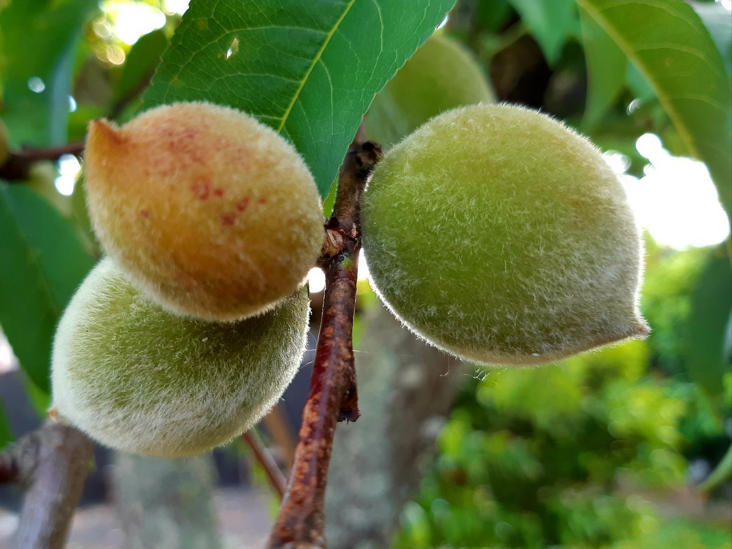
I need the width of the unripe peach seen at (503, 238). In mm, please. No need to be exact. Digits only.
36
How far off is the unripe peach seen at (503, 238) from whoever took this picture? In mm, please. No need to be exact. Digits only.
134
